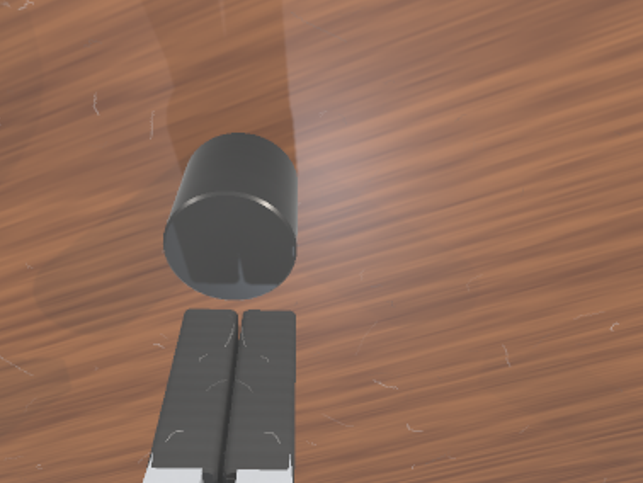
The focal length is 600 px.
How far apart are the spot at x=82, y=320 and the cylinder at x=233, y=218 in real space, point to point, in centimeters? 8
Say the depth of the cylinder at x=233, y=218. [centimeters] 12
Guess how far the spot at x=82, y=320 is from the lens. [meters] 0.17
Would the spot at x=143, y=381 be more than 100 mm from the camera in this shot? Yes
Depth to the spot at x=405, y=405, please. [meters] 0.20
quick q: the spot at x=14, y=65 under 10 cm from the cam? No
